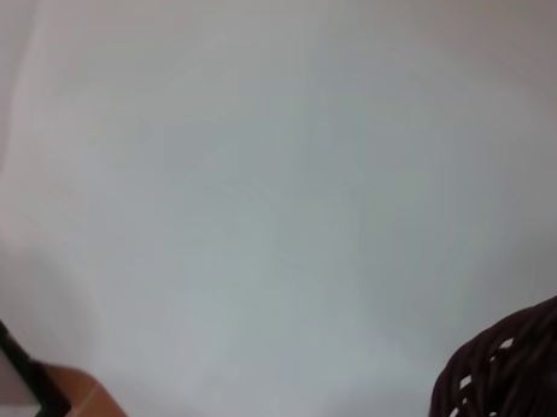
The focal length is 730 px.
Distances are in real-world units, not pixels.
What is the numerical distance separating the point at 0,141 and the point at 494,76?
1.122 feet

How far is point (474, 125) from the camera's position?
0.348m

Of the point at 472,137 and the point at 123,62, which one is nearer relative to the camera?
the point at 472,137

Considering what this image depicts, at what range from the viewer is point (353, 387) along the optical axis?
348mm

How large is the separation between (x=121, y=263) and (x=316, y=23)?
7.10 inches

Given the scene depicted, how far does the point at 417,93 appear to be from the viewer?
36.9cm

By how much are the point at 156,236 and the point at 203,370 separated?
8.6 centimetres

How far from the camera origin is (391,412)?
335mm

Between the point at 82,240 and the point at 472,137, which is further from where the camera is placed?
the point at 82,240

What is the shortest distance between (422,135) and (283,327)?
0.395 ft

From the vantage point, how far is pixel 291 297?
377mm

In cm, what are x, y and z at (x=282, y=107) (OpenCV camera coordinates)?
(0.2, -5.6, 41.1)

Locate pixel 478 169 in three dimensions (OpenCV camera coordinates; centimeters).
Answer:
(9.5, -1.9, 34.2)

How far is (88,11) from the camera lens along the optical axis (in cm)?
51.2

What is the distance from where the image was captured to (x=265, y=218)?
39.7 cm

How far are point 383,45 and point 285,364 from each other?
6.89 inches

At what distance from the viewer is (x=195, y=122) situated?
0.439 meters

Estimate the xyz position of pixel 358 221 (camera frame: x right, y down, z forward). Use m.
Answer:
(0.041, 0.006, 0.368)

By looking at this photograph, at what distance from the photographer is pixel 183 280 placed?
414mm

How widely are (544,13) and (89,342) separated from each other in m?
0.306
